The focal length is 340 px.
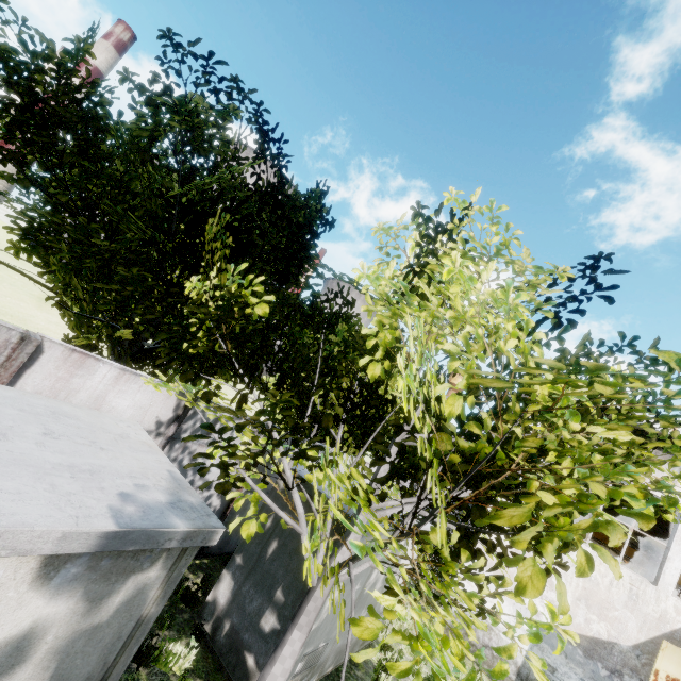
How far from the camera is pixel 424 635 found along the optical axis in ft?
5.34

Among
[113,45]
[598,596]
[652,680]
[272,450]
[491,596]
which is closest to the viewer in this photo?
[272,450]

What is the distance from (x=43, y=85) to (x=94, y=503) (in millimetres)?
7172

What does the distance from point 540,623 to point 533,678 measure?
12809 millimetres

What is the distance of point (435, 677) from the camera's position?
241cm

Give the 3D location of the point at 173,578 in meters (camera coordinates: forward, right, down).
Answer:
(3.11, -1.52, 2.17)

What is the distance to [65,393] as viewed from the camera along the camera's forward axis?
17.4 ft

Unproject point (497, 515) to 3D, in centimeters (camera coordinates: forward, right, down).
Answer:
(177, 82, 91)

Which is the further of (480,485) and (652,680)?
(652,680)

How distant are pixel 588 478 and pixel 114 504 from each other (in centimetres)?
327

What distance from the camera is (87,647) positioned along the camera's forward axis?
2670 millimetres

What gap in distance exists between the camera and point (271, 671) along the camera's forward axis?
13.2 feet

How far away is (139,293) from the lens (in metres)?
3.17

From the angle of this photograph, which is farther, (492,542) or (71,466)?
(492,542)

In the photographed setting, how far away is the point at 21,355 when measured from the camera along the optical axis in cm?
461

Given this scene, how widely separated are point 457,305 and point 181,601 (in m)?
8.46

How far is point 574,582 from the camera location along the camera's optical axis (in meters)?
11.5

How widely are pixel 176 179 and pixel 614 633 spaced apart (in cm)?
1879

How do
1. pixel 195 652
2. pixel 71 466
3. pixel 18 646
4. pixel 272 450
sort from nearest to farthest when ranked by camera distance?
pixel 18 646
pixel 71 466
pixel 272 450
pixel 195 652

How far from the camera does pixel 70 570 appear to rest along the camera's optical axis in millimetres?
2367

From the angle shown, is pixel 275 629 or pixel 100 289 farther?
pixel 100 289

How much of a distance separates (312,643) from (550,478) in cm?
618

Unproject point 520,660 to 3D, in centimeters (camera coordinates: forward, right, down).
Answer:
(1124, 595, 1056)
